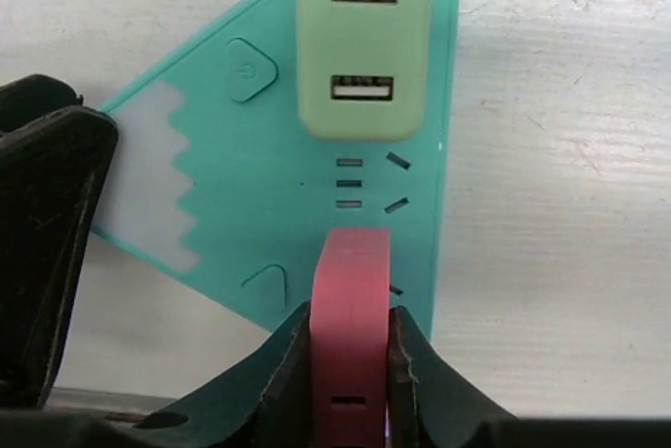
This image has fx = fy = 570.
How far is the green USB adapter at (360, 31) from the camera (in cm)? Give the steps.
Physical size ≈ 2.7 cm
Edge pixels: (297, 31), (430, 31)
Apparent size = 430 − 297 = 133 px
Distance = focal length × physical size ÷ apparent size = 570 × 2.7 ÷ 133 = 11.6 cm
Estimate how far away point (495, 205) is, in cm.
20.1
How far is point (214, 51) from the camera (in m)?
0.16
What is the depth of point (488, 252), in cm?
20.8
